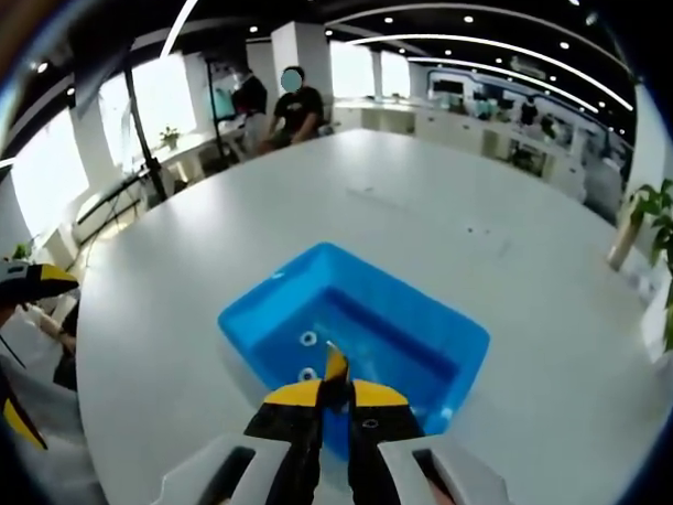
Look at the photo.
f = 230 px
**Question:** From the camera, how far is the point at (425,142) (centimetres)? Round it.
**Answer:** 77 centimetres

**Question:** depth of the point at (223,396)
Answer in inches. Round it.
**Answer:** 6 inches

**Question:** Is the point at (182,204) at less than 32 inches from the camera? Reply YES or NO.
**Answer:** YES

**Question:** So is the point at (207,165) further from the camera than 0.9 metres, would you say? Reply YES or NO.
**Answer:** YES

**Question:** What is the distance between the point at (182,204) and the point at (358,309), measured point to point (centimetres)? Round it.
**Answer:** 52 centimetres

